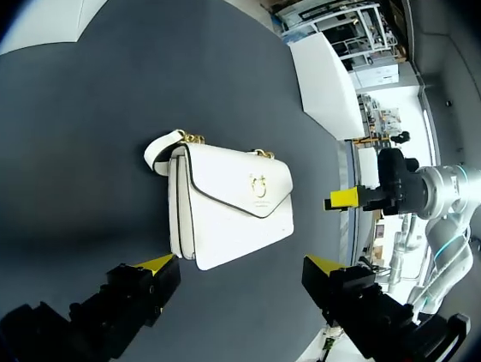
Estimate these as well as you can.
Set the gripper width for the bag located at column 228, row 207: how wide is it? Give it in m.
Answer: ~0.142 m.
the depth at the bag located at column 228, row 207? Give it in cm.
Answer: ~21.1 cm.
